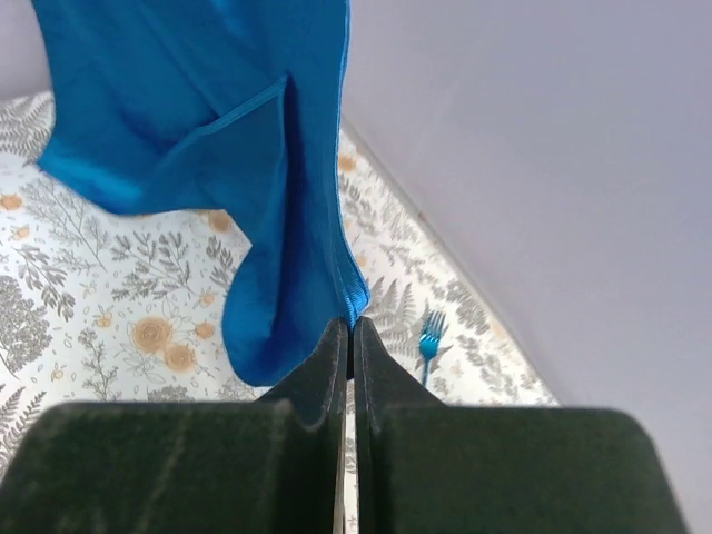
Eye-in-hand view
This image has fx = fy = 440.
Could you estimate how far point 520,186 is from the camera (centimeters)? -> About 48.2cm
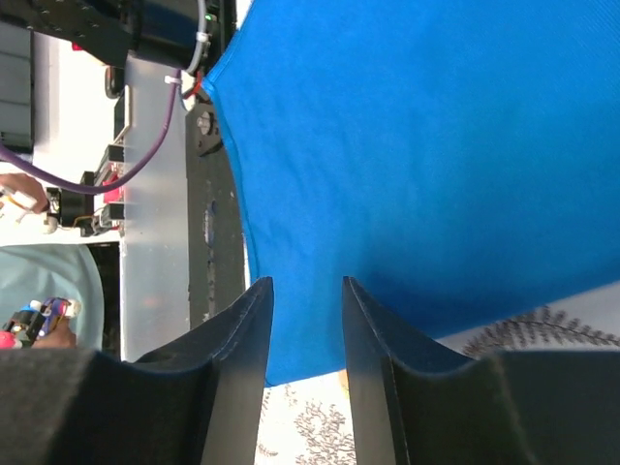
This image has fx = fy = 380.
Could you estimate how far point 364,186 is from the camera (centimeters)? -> About 16.9cm
